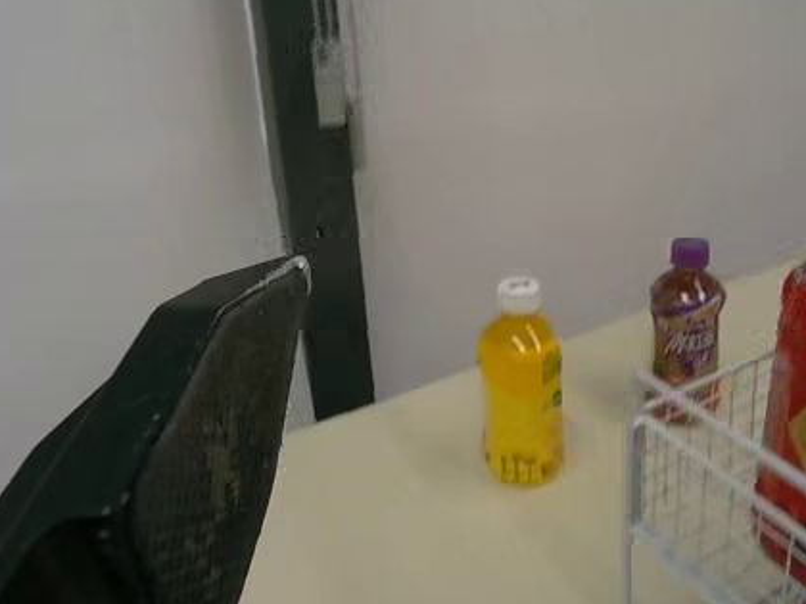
From the camera's angle, does the small yellow bottle @ (x=521, y=409) head right if it's pushed at the small dark bottle @ (x=687, y=328)?
yes
To set a sponge in the opposite half of the image from the small dark bottle @ (x=687, y=328), should the robot put it in the left or right half?
left
